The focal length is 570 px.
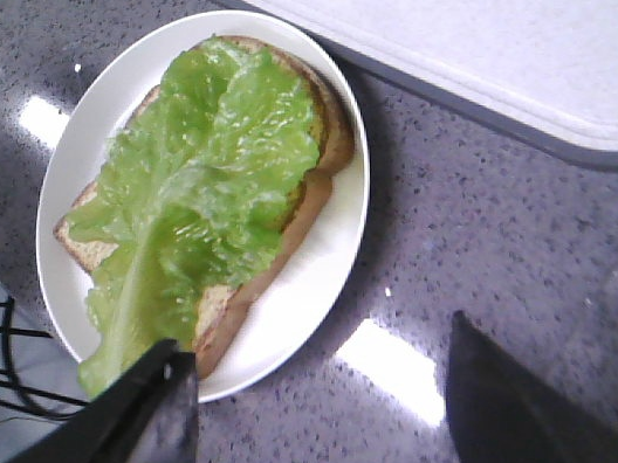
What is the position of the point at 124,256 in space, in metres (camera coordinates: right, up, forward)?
(-0.079, -0.011, 0.247)

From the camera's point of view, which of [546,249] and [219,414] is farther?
[219,414]

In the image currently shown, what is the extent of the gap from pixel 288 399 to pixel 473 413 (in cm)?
15.7

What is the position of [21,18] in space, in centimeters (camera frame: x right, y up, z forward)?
(-18.5, 13.8, 37.1)

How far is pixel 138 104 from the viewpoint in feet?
1.000

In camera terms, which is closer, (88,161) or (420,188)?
(420,188)

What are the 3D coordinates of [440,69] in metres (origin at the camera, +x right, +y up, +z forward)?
(0.054, 0.066, 0.236)

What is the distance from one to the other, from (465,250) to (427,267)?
0.052ft

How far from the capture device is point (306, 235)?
0.249 meters

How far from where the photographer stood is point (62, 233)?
29.1 cm

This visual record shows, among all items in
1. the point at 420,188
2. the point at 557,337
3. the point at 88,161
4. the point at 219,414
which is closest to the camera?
the point at 557,337

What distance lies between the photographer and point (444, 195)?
233 mm

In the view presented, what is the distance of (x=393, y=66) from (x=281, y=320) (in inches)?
4.65

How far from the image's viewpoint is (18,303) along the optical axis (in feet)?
1.069

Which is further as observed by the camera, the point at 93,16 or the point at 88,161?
the point at 93,16

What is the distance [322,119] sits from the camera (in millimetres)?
223

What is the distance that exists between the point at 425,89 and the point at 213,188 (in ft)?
0.315

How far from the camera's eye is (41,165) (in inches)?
13.32

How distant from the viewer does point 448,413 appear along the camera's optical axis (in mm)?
115

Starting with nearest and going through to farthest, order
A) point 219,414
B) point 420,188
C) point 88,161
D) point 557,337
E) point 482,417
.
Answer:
1. point 482,417
2. point 557,337
3. point 420,188
4. point 219,414
5. point 88,161

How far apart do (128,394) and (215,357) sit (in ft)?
0.535

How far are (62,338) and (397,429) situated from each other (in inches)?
6.43

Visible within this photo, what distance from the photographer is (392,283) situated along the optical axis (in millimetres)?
235
